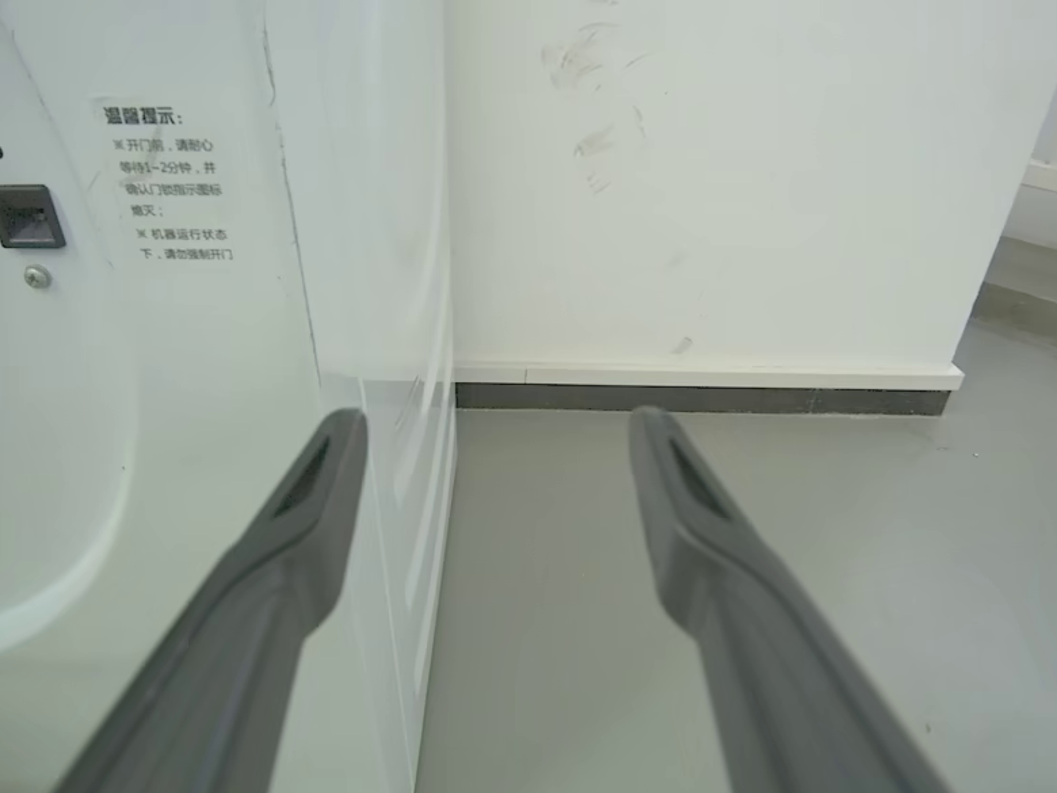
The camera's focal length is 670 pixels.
**Tell which is farther away: the washing machine or the printed notice located at (163,170).**
The washing machine.

**Grasp planning: width of the printed notice located at (163,170)?**
0.037 m.

**Distance of the washing machine located at (37,247) relative to the printed notice located at (163,170)?**
0.072 m.

